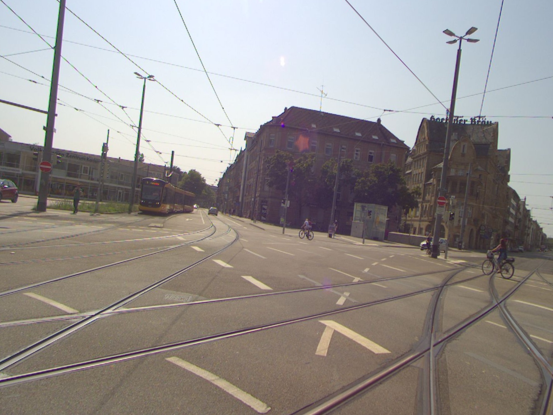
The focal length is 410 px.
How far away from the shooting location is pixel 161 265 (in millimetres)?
9780

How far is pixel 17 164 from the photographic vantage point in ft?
216

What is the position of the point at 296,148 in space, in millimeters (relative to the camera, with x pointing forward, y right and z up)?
(67499, 3295, 9289)

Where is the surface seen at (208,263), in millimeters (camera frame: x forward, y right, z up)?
(11131, -1804, -1451)

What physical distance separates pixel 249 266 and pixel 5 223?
9880 millimetres

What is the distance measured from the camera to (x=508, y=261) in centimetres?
1769

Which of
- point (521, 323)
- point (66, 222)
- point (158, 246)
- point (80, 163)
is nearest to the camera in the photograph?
point (521, 323)

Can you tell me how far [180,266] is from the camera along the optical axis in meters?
10.0

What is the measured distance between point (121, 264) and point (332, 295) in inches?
186

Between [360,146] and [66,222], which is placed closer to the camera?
[66,222]

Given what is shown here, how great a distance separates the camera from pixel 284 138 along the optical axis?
67.1 m

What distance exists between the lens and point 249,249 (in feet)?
54.1

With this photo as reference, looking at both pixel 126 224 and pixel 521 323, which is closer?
pixel 521 323

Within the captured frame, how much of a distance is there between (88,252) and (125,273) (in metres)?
2.96

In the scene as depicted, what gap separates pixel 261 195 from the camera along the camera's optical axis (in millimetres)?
67762

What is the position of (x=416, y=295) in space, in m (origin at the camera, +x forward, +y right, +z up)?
(9.81, 3.44, -2.08)

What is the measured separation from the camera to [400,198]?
6188 cm

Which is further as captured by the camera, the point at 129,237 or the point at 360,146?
the point at 360,146

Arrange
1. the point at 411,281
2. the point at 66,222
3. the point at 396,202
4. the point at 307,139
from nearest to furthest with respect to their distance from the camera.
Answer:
the point at 411,281 → the point at 66,222 → the point at 396,202 → the point at 307,139

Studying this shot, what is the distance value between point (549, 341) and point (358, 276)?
19.6 ft

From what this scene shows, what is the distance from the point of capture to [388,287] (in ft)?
34.9

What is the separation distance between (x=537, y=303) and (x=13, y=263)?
41.4ft

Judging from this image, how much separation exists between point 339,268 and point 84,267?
7771mm
